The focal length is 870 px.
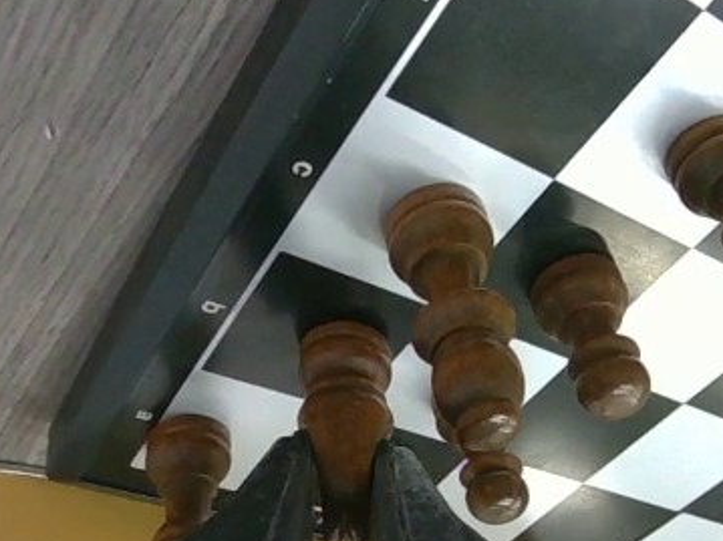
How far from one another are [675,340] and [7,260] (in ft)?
0.413

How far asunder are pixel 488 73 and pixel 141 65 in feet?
0.173

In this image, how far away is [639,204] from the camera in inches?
5.64

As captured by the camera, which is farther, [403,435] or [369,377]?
[403,435]

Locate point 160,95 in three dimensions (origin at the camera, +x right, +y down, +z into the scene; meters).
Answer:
(-0.032, -0.027, 0.139)

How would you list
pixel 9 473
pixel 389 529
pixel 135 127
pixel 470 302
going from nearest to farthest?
pixel 389 529, pixel 470 302, pixel 135 127, pixel 9 473

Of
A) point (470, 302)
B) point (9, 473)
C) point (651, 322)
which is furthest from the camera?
point (9, 473)

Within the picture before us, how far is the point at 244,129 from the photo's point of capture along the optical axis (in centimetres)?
13.0

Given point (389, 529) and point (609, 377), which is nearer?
point (389, 529)

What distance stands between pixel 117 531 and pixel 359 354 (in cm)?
8.6

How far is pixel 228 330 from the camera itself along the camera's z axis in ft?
0.501

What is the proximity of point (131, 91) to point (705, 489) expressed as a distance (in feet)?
0.520

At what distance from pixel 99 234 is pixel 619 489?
13.0 cm

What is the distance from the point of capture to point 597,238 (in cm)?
14.7

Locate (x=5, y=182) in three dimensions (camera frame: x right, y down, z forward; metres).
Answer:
(-0.060, -0.015, 0.147)

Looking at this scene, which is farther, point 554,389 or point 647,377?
point 554,389

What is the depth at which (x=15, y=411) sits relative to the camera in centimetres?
18.5

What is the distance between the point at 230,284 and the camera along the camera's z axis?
146 mm

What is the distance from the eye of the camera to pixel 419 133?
130mm

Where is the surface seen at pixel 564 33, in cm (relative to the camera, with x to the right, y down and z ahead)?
(2.8, -3.2, 12.2)

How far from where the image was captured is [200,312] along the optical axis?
0.489 feet

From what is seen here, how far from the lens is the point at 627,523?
0.213 metres

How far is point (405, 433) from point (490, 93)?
0.258 feet
